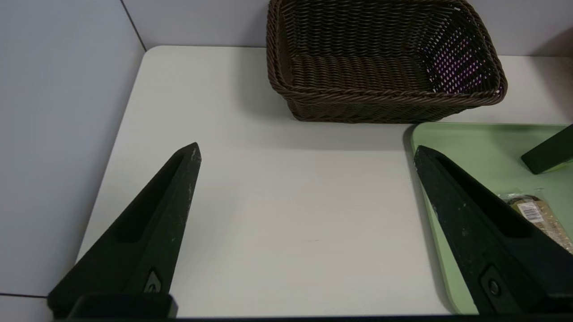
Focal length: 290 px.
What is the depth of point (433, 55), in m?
0.472
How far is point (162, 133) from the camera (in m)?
0.421
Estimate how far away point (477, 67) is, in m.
0.388
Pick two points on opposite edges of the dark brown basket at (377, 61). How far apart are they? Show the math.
True size ≈ 30.4 cm
Edge pixels: (267, 61), (499, 61)
Apparent size = 499 − 267 = 232 px
